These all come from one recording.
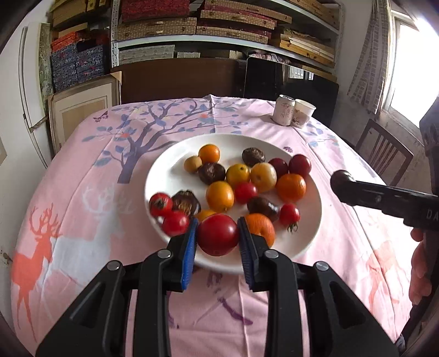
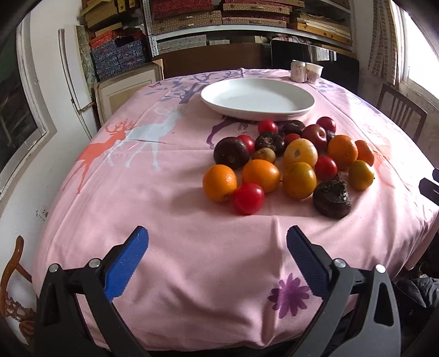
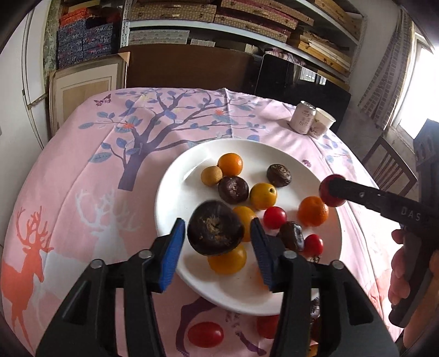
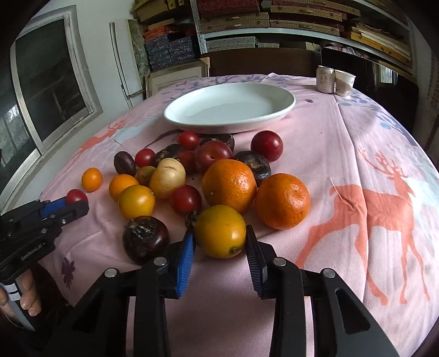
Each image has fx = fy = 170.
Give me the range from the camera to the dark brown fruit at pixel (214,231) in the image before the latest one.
about 106 millimetres
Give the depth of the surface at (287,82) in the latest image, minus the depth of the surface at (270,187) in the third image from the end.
329 millimetres
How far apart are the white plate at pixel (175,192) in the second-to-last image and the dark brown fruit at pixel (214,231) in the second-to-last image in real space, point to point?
about 107 millimetres
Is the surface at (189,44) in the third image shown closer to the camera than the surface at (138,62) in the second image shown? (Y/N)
Y
